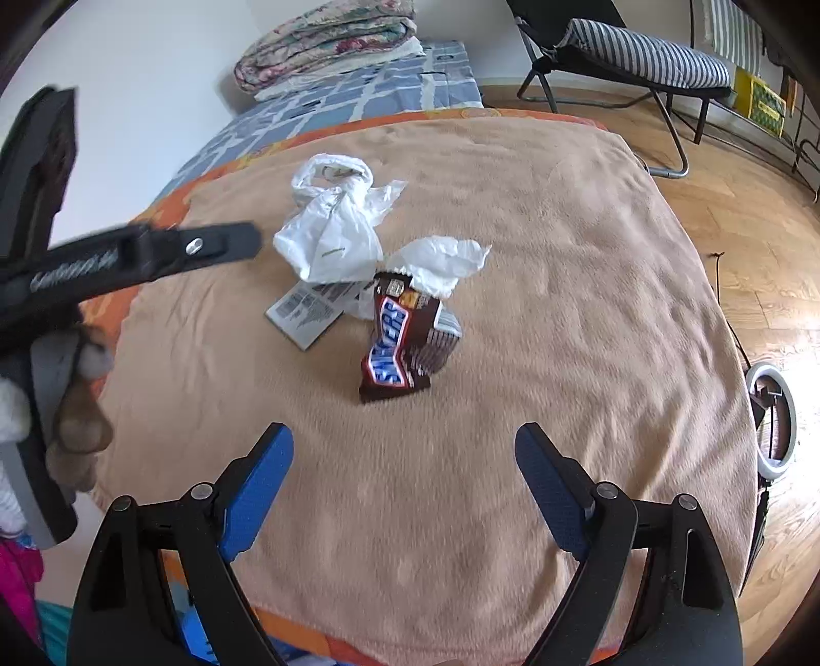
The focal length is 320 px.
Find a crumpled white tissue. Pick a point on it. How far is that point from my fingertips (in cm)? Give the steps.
Where the fingertips would meet: pixel (405, 427), depth: about 12.9 cm
Crumpled white tissue: pixel (441, 260), depth: about 17.5 cm
Forward = object depth - fingertip depth = 17.5 - 12.9 = 4.6 cm
Right of the fingertips: about 2.0 cm
Down from the fingertips: about -8.2 cm
Distance = sqrt(forward^2 + right^2 + down^2) = sqrt(4.6^2 + 2.0^2 + (-8.2)^2) = 9.6 cm
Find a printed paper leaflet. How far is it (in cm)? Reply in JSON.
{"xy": [306, 306], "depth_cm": 23.1}
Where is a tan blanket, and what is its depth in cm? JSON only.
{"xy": [513, 255], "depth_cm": 21.5}
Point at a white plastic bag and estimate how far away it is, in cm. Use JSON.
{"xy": [332, 231], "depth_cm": 22.5}
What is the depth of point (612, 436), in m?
0.144
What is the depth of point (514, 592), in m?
0.119
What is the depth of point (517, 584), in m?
0.121
